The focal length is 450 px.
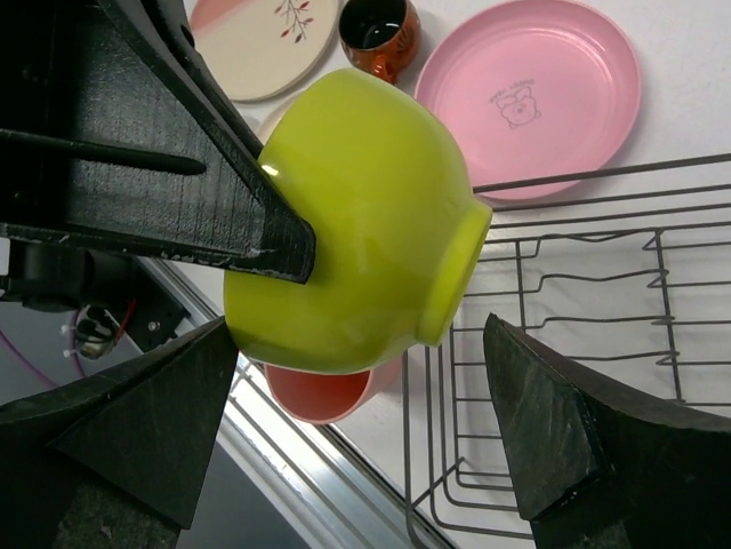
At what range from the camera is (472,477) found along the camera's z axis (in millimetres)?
395

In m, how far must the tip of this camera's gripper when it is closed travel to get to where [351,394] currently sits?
0.24

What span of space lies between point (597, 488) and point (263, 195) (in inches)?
3.67

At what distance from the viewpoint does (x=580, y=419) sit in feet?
0.26

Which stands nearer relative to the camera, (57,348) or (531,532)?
(531,532)

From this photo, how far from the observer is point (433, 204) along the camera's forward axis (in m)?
0.13

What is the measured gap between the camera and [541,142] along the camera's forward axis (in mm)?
419

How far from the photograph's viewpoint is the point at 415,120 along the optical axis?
0.13 m

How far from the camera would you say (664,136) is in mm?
389

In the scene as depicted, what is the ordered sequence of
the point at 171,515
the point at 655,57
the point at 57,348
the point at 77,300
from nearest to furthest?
the point at 171,515, the point at 655,57, the point at 77,300, the point at 57,348

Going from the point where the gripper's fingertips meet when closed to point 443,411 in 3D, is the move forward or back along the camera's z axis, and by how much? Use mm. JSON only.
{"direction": "forward", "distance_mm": 261}

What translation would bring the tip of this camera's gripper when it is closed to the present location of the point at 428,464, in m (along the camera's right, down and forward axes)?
(0.052, 0.147, 0.235)

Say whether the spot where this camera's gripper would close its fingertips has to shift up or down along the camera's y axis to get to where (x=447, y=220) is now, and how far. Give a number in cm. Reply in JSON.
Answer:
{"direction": "up", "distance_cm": 3.4}

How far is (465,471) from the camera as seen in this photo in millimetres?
396

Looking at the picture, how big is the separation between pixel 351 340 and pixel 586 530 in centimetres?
7.5

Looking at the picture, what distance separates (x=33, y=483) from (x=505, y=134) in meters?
0.44

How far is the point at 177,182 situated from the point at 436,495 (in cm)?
38.1

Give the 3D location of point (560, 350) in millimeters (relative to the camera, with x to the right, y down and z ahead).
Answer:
(161, 68, 387)

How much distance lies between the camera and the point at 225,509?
46.5cm

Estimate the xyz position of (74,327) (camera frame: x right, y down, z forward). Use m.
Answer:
(-0.377, 0.070, 0.558)

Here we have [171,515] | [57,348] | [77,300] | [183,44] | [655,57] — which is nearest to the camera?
[171,515]

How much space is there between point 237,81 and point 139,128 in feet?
1.59

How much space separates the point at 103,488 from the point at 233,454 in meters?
0.44

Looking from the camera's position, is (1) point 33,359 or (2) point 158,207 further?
(1) point 33,359

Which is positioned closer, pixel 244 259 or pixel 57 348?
pixel 244 259

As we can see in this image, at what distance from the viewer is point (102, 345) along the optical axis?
53.3cm

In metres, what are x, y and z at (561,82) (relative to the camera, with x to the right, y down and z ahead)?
(0.177, -0.179, 0.422)
